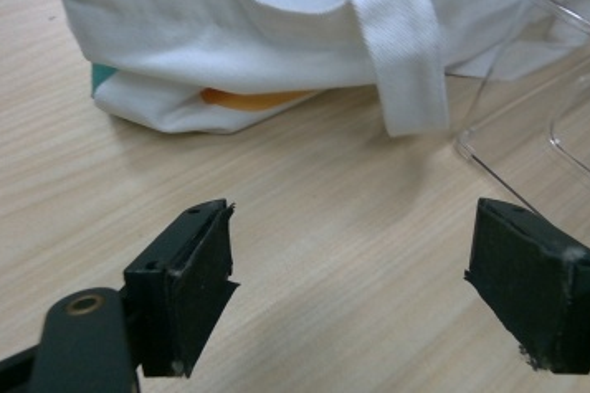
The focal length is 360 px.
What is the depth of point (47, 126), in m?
0.183
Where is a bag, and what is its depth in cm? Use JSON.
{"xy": [209, 61], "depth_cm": 14.7}
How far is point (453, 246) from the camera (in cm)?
15.5
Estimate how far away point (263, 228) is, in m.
0.156
